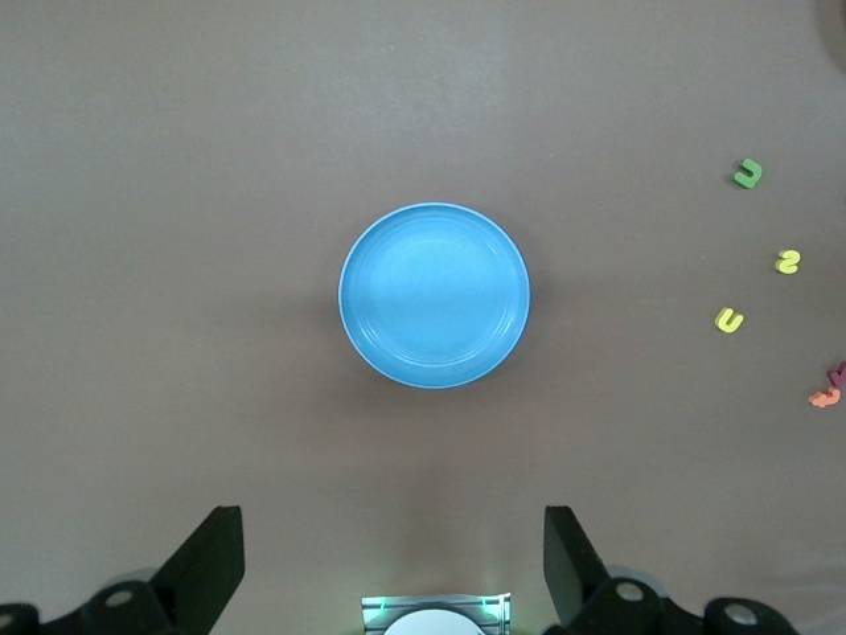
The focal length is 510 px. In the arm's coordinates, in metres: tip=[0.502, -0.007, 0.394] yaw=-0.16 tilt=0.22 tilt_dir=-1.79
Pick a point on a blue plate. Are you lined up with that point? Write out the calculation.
Blue plate: at (432, 290)
Where the gripper would land: (421, 268)
Offset right in the image ≈ 0.012 m
Offset up in the image ≈ -0.022 m
Image right, in the arm's axes = (cos(yaw), sin(yaw)) = (cos(-0.16), sin(-0.16)) = (0.987, -0.159)
Image up, in the arm's axes = (-sin(yaw), cos(yaw)) = (0.159, 0.987)
Move = offset right · image right + offset up · image up = 0.012 · (0.987, -0.159) + (-0.022) · (0.159, 0.987) = (0.008, -0.024) m
Goal = tip + move = (0.502, -0.007) + (0.008, -0.024) = (0.510, -0.031) m
Distance to move = √(0.008² + (-0.024)²) = 0.025 m
Lined up (within 0.02 m)? 0.025 ≥ 0.02, so no
